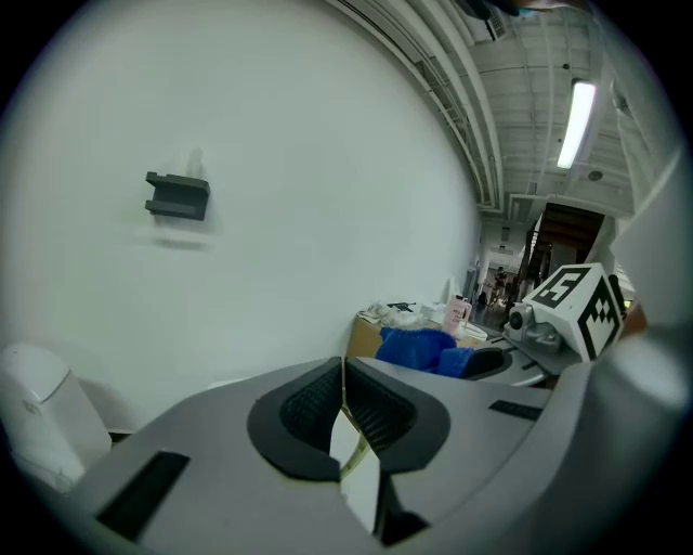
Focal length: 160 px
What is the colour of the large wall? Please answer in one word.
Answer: White
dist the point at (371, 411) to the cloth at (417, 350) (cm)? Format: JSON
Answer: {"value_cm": 5.6}
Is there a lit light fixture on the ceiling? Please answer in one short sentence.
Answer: Yes, a light fixture on the ceiling is lit.
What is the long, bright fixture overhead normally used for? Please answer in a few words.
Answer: Illuminating the room
